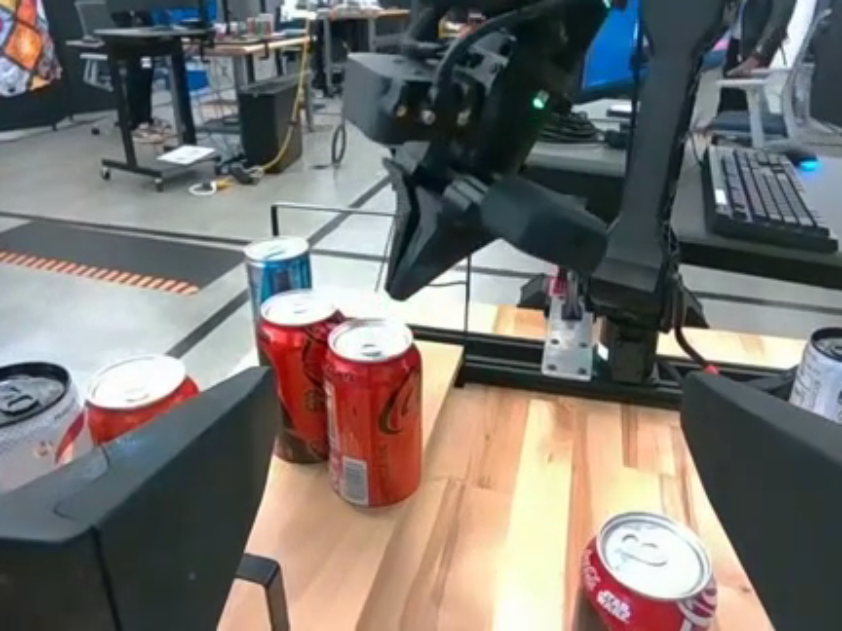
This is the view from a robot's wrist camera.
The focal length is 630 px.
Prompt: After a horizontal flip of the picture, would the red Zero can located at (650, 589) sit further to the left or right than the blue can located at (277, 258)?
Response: left

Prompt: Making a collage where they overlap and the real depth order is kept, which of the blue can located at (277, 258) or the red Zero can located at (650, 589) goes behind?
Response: the blue can

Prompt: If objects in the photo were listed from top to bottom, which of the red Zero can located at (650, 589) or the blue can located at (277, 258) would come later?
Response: the red Zero can

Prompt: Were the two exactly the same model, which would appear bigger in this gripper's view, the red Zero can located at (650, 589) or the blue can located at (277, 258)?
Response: the red Zero can

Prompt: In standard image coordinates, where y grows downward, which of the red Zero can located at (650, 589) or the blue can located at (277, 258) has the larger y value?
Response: the red Zero can

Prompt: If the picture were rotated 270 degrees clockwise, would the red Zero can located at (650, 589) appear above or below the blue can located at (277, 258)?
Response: above

